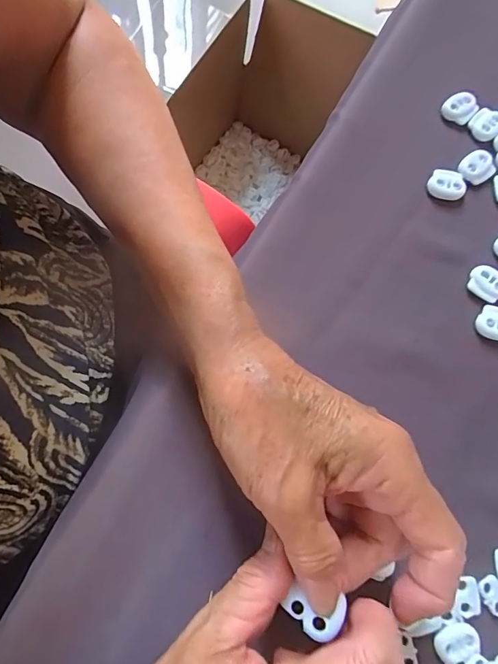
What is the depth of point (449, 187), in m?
0.274
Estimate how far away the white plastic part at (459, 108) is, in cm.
28.9
